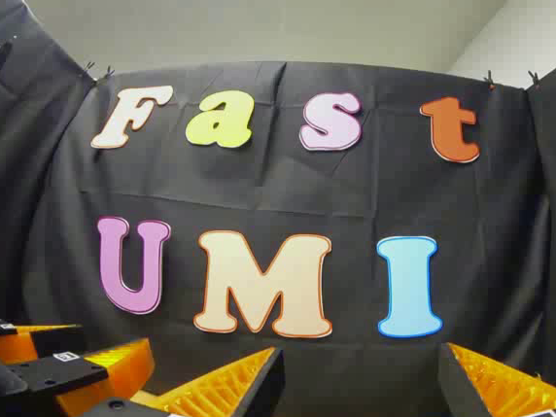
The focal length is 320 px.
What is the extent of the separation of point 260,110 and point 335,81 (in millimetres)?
292

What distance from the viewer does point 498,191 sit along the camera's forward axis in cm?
78.5

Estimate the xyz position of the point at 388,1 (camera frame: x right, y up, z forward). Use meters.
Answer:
(0.632, 1.644, 1.604)

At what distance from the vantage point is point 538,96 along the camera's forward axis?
807mm

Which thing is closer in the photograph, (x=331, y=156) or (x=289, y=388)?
(x=289, y=388)

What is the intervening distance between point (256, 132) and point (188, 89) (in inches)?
15.00

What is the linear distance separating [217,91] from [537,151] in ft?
3.88

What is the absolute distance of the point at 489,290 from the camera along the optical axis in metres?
0.69

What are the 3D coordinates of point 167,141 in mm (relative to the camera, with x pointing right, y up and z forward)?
(-380, 246, 976)

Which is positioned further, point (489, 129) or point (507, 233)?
point (489, 129)

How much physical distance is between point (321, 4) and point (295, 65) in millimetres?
1269

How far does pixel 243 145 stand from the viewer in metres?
0.94

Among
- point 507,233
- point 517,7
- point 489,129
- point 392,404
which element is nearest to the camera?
point 392,404

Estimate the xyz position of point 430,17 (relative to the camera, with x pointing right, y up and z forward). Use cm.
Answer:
(97.7, 160.0, 165.4)

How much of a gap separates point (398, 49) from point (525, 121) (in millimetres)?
1671

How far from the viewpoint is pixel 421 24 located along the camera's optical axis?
175.3 centimetres

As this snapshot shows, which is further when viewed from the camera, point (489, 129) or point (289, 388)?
point (489, 129)

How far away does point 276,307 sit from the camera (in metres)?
0.76

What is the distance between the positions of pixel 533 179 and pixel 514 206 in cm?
16.2

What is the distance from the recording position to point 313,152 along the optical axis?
2.971ft

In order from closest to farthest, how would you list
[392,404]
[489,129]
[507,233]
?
[392,404]
[507,233]
[489,129]

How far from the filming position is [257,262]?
2.626ft

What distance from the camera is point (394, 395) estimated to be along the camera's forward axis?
63.7 centimetres
